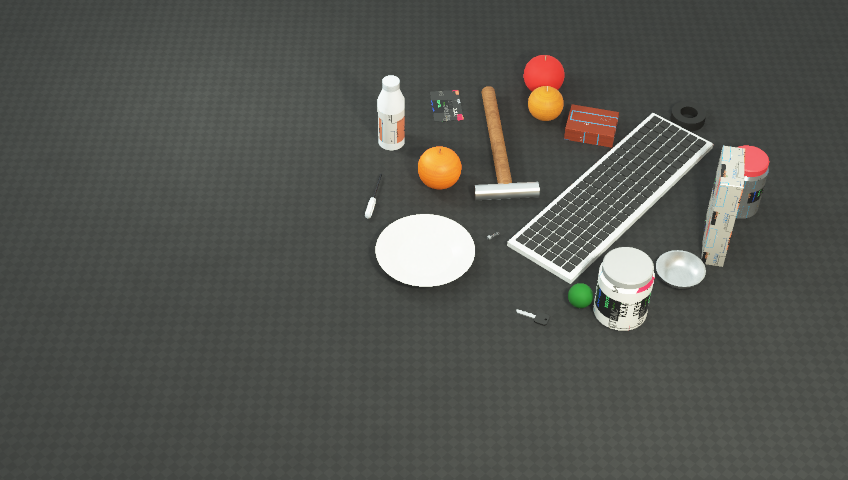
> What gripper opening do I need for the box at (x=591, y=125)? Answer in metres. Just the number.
0.09
